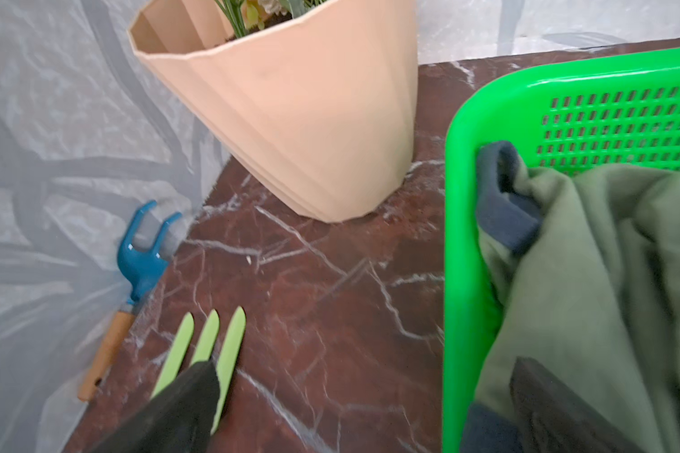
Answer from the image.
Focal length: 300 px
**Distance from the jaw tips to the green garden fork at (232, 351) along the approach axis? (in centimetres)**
11.0 centimetres.

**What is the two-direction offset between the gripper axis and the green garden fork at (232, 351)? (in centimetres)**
10.9 centimetres left, 12.6 centimetres down.

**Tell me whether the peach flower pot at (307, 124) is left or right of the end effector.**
Left.

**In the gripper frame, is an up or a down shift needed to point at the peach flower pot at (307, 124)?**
Up.

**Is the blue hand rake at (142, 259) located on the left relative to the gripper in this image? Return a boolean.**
True

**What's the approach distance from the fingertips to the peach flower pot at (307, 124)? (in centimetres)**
12.3 centimetres.

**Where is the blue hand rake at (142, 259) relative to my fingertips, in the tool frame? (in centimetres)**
25.8 centimetres left, 12.3 centimetres down, 22.6 centimetres forward.

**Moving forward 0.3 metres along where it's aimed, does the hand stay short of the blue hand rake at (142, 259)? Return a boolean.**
False

